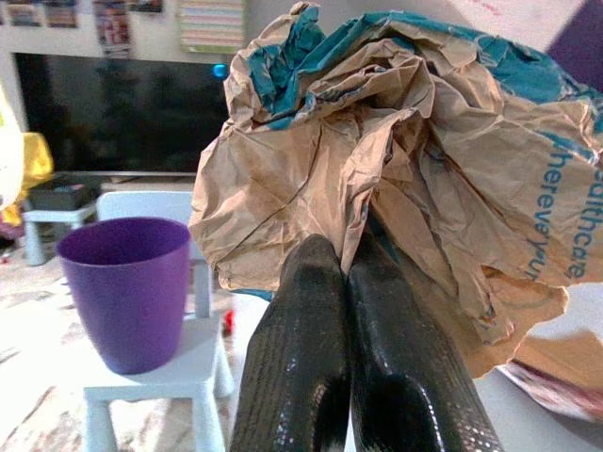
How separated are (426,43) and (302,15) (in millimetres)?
47

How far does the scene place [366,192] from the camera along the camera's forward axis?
0.398ft

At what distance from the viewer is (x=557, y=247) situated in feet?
0.286

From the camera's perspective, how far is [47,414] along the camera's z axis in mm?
1062

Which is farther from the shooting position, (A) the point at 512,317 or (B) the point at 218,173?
(B) the point at 218,173

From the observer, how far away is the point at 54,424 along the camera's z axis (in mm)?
1036

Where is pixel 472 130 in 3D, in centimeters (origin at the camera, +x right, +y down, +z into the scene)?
(4.4, -2.4, 9.7)

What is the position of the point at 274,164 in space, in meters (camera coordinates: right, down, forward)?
(-0.008, -0.019, 0.123)

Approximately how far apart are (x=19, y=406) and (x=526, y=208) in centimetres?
141.4

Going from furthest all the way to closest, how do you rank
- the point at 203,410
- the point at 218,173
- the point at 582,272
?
the point at 203,410 > the point at 218,173 > the point at 582,272

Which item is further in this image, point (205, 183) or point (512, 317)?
point (205, 183)

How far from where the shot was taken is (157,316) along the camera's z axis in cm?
86.7

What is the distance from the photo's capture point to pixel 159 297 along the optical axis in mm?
850

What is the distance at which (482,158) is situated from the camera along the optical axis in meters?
0.096

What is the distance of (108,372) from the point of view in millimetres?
849

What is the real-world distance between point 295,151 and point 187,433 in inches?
43.48

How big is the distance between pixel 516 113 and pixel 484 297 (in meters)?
0.048
